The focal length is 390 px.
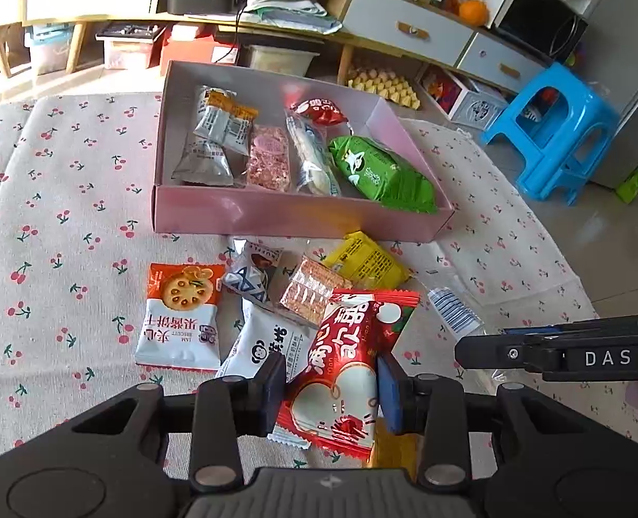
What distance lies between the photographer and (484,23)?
42.03 inches

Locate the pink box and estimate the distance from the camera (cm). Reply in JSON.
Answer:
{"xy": [301, 219], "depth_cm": 28.8}

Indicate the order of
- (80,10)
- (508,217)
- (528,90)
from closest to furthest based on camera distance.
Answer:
1. (508,217)
2. (80,10)
3. (528,90)

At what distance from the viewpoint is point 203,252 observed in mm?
261

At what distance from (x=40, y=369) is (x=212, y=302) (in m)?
0.116

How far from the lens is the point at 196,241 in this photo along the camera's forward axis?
266mm

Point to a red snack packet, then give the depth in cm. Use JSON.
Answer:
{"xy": [348, 370], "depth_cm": 13.8}

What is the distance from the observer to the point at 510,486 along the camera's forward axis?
51 millimetres

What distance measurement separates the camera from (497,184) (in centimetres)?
47.1

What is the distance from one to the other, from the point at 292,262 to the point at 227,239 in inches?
2.01

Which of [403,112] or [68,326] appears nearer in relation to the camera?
[68,326]

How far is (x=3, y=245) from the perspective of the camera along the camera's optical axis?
209 millimetres

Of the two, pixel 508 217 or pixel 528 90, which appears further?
pixel 528 90

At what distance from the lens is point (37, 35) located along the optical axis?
2.404ft

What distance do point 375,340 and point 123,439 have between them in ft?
0.336

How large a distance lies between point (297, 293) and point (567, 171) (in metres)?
1.344

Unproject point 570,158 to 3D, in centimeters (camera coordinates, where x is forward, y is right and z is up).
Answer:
(118.0, 91.7, 37.9)

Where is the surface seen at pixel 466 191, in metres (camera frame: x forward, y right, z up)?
(0.445, 0.178, 0.083)

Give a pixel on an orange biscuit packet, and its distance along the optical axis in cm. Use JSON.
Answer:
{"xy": [181, 315], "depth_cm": 21.7}

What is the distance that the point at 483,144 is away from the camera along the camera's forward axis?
135.4cm
